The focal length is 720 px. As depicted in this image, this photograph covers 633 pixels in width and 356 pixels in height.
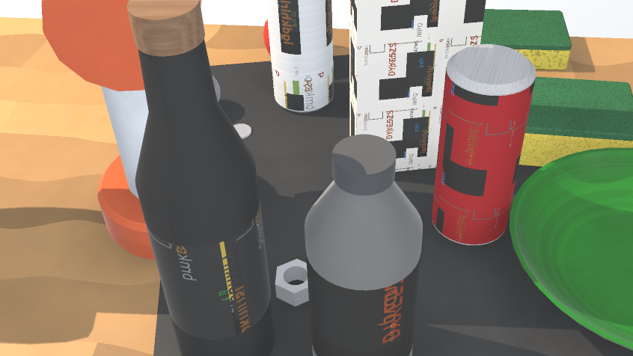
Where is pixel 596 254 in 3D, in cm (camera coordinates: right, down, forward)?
(18.9, 5.2, 48.8)

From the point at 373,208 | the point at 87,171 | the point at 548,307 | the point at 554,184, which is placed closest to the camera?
the point at 373,208

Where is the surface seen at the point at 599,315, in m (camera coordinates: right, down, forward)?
(0.175, 0.085, 0.447)

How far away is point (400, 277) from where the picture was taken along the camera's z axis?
0.36 m

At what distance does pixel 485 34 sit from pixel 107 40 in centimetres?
38.6

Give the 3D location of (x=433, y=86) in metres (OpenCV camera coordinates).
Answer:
(0.084, -0.065, 0.515)

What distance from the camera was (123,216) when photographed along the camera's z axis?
488 millimetres

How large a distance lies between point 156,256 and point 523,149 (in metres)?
0.31

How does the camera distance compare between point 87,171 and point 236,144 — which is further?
point 87,171

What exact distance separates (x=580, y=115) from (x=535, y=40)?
129 mm

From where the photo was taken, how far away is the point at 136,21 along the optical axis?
29.2 centimetres

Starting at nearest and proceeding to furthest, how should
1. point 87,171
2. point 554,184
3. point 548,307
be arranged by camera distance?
point 548,307 → point 554,184 → point 87,171

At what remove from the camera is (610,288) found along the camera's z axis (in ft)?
1.53

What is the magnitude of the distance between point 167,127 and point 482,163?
21.2 centimetres

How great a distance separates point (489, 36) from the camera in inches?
26.06

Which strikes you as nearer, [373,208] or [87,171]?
[373,208]

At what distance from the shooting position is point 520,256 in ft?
1.47

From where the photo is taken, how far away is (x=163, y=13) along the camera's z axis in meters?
0.29

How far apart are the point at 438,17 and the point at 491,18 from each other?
229 mm

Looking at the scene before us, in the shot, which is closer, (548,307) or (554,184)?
(548,307)

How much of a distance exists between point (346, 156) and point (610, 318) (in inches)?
8.75

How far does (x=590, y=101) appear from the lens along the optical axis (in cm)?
56.2

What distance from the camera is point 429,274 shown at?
0.49m
